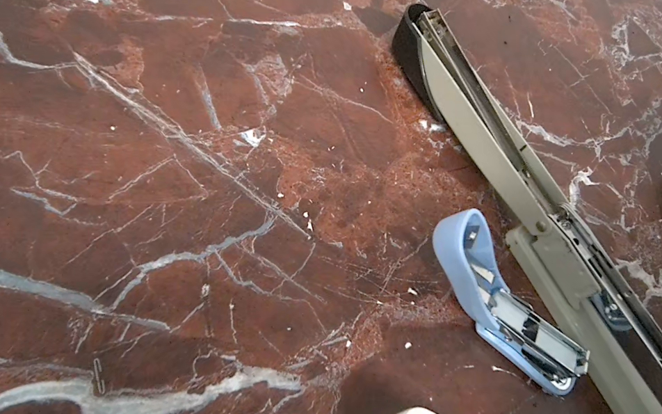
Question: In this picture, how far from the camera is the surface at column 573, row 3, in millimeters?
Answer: The surface at column 573, row 3 sits about 406 millimeters away.

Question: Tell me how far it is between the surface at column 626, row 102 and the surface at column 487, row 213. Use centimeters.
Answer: The distance is about 18.8 centimeters.

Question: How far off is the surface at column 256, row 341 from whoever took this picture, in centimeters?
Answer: Looks like 20.0 centimeters.

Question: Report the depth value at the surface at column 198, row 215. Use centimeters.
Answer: The camera is 21.4 centimeters from the surface at column 198, row 215.

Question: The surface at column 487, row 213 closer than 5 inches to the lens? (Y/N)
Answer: N

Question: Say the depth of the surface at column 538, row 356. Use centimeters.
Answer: 23.4 centimeters.

